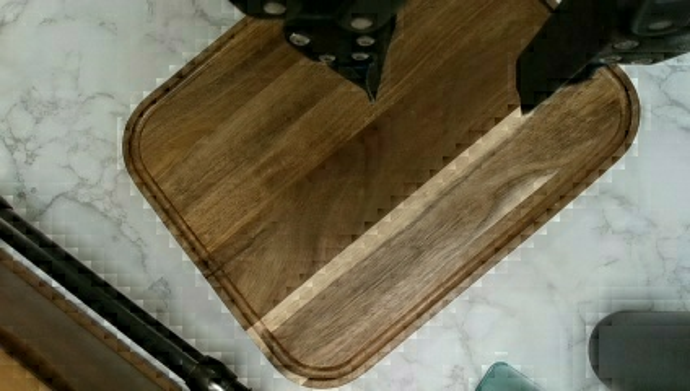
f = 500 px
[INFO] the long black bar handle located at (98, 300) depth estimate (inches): 14.4
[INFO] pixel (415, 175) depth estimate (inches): 17.2
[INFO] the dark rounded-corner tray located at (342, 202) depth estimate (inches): 17.2
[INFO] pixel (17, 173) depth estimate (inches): 18.6
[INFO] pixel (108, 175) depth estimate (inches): 18.4
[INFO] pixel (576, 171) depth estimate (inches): 17.2
